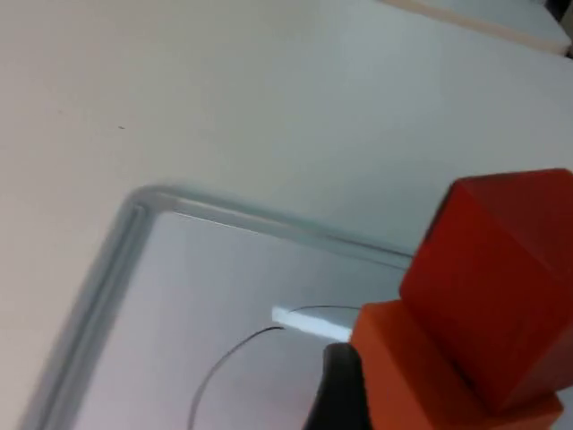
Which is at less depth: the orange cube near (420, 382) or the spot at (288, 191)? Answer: The orange cube near (420, 382).
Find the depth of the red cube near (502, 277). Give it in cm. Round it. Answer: About 16 cm.
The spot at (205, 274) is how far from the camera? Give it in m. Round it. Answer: About 0.27 m.
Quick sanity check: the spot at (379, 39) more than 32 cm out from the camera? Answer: Yes.
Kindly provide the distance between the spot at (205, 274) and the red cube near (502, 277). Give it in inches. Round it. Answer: About 6 in.
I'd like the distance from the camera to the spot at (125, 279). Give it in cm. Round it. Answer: About 26 cm.
